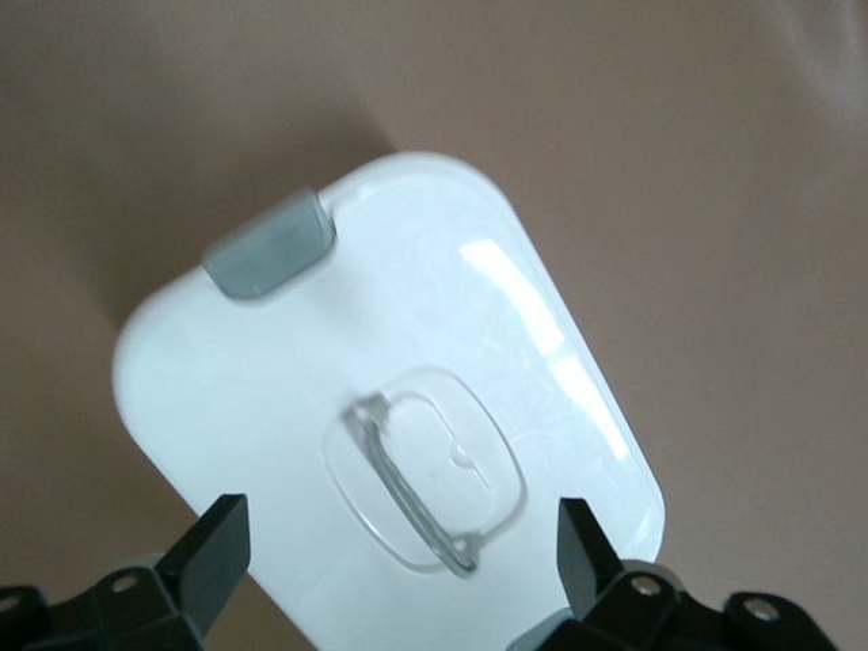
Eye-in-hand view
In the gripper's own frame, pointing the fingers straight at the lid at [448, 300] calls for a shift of 1.6 centimetres to the right and 6.7 centimetres up.
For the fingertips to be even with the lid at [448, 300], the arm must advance 15.2 centimetres.
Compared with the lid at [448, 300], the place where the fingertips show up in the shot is lower.
